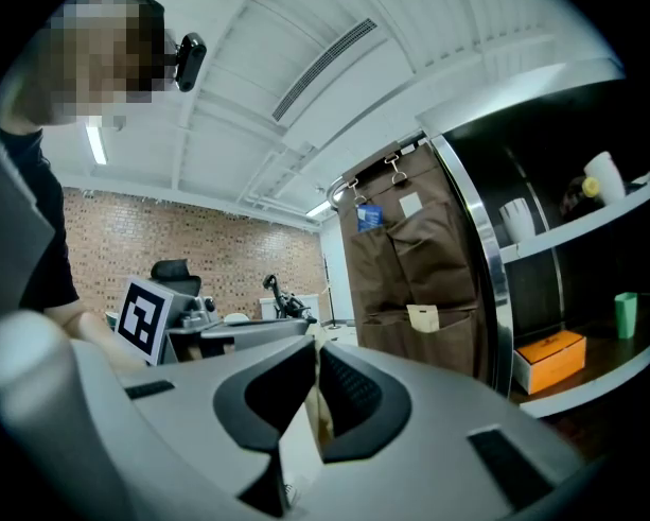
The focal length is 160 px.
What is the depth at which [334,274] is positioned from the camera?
11.966 ft

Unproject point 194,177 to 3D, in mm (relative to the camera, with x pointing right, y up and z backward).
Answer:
(-2112, 1342, -1962)

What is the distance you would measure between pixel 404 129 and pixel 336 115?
1.167 metres

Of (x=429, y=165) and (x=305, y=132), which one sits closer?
(x=429, y=165)

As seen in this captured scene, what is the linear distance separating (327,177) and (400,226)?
2.784 meters

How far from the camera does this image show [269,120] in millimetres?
1533

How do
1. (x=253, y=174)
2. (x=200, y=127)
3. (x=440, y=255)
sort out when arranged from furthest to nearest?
(x=253, y=174) → (x=200, y=127) → (x=440, y=255)

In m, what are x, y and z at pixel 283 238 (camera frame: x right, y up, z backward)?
(-0.885, 0.477, -3.328)

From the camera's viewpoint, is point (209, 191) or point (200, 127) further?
point (209, 191)

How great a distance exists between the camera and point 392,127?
5.844ft

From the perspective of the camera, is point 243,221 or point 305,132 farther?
point 243,221

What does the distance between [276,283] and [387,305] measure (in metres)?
1.957

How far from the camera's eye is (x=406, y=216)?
9.71 inches

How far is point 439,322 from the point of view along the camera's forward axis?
9.40 inches

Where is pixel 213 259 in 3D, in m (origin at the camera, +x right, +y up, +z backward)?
(-1.800, 0.010, -2.265)

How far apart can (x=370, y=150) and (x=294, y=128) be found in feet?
4.232

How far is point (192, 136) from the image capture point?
1.338 meters

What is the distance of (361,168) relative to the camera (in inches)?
13.56

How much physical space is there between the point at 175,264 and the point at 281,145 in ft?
6.028

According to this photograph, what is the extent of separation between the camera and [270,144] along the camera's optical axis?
6.079ft

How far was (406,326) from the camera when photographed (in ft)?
0.917

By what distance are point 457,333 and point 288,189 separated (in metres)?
3.059

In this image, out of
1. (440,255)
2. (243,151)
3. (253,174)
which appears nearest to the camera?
(440,255)
